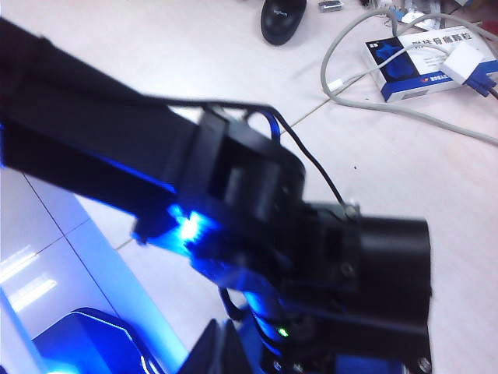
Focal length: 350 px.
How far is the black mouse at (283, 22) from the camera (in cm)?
53.4
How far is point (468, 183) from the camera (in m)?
0.461
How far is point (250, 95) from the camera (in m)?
0.500
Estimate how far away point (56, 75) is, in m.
0.125
